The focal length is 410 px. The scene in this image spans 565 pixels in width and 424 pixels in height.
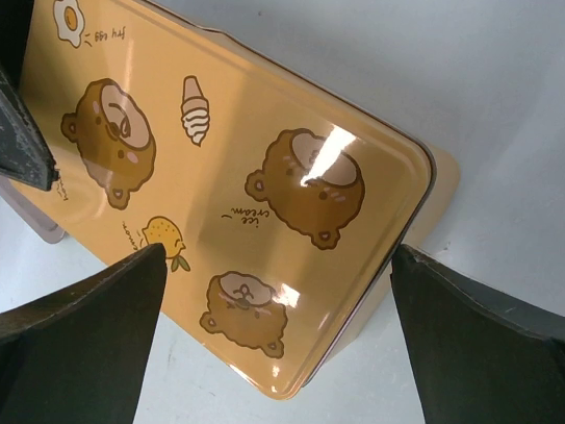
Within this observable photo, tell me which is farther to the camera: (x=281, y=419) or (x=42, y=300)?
(x=281, y=419)

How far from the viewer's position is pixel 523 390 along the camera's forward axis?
68 mm

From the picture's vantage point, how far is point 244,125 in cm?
14.0

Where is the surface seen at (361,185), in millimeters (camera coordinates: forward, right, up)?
(125, 24, 8)

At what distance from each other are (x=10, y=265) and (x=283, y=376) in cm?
42.6

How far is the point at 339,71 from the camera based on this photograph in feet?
0.675

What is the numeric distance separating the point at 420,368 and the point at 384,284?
0.078 m

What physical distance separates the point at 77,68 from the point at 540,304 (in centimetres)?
21.3

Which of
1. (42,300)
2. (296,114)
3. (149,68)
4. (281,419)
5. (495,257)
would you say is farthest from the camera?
(281,419)

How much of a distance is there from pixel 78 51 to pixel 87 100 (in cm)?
2.0

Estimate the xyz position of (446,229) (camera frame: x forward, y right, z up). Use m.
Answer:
(0.182, 0.074, -0.008)

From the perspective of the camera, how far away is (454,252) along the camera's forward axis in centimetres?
18.1

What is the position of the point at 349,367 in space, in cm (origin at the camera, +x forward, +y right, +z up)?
(21.6, 3.5, -8.2)

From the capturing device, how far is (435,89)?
18.0 centimetres

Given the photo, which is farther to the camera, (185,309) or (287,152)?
(185,309)

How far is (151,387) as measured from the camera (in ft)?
1.041

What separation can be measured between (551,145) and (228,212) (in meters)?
0.128

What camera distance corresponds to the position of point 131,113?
0.160m

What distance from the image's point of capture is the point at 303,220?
137 mm

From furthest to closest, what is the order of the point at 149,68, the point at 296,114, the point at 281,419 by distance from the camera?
1. the point at 281,419
2. the point at 149,68
3. the point at 296,114

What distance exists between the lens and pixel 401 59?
0.187 metres

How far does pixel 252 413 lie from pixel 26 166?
19.4cm
